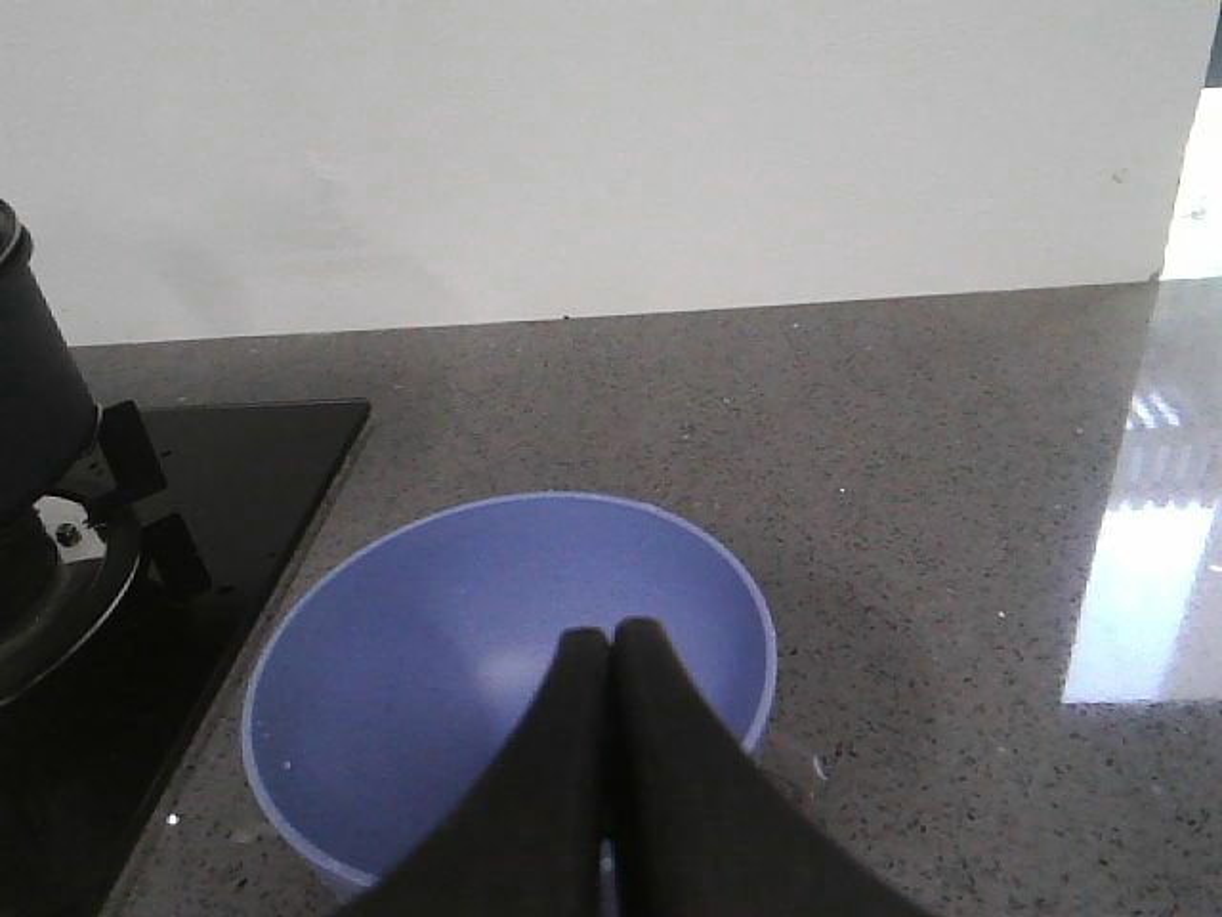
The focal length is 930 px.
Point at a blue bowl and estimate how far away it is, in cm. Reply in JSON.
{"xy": [396, 679], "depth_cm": 30.7}
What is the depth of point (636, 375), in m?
0.54
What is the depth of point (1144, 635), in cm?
34.6
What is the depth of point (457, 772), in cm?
31.2
